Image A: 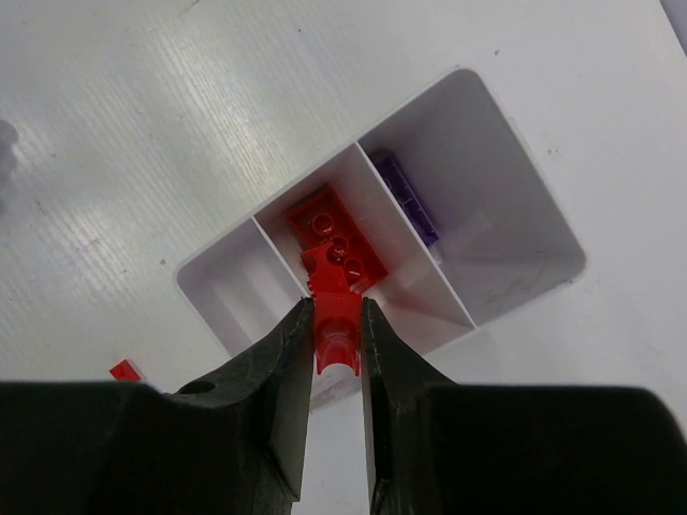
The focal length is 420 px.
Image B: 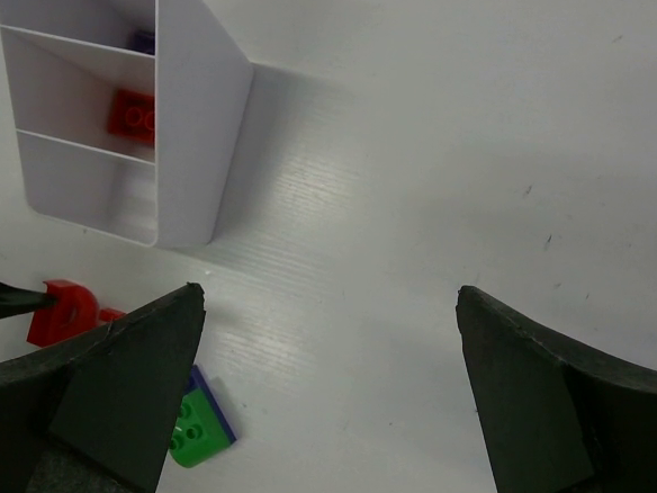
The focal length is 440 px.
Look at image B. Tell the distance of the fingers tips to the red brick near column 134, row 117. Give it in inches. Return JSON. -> {"answer_in": 9.8}
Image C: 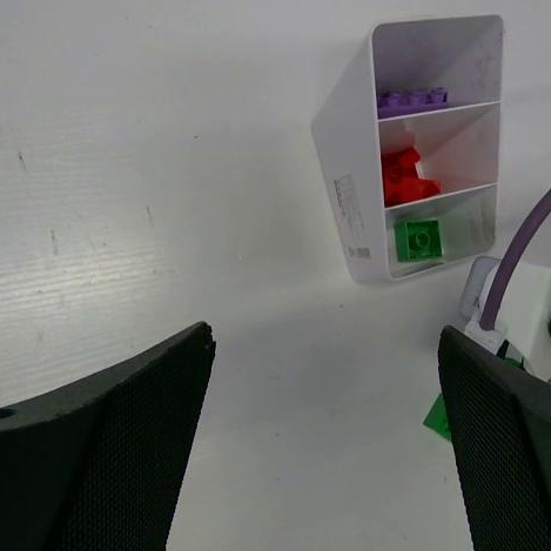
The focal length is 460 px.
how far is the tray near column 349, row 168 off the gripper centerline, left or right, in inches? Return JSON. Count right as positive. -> {"right_in": 0.4}
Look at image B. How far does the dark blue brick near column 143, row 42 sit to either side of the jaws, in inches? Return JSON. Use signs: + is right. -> {"right_in": -5.6}
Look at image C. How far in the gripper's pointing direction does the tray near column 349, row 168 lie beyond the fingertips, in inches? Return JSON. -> {"answer_in": 7.2}
